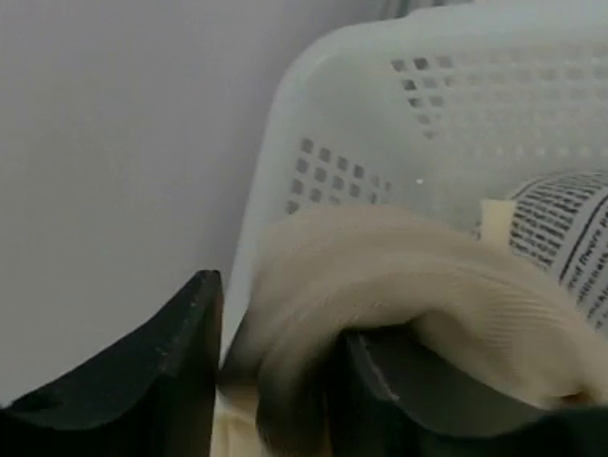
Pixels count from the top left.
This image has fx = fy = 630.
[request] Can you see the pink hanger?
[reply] No.
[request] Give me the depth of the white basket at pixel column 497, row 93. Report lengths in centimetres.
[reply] 28.6
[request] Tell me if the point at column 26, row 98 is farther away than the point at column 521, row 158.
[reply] No.
